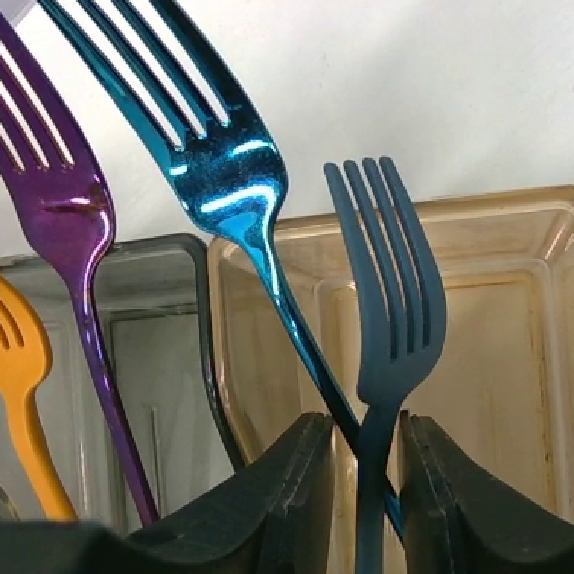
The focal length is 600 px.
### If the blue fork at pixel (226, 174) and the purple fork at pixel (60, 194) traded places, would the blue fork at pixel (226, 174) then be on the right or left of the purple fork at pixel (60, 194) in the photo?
left

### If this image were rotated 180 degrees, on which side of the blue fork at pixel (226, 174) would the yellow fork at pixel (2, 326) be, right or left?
right

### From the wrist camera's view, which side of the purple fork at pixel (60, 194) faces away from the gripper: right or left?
left

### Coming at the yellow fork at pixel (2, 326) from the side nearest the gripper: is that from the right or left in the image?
right

